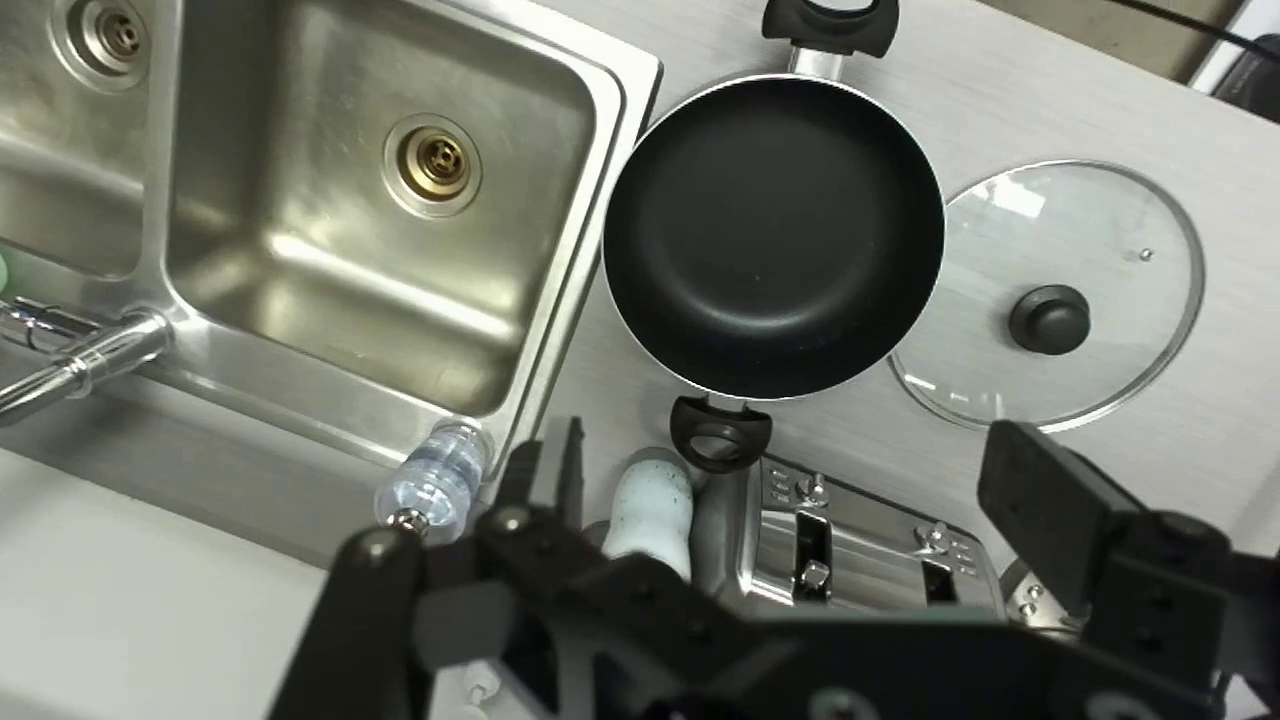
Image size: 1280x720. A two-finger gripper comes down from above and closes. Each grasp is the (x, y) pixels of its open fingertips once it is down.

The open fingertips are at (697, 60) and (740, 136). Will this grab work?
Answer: Yes

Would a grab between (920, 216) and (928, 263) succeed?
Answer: No

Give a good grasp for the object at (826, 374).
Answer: [[822, 139], [873, 63]]

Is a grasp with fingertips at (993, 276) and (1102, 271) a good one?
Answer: No

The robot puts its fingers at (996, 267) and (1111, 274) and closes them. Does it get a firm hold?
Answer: No

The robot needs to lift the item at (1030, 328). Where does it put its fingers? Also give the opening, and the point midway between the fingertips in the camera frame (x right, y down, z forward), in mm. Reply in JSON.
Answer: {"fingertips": [[998, 340], [1089, 283]], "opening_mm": 80, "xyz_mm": [335, -41, 613]}

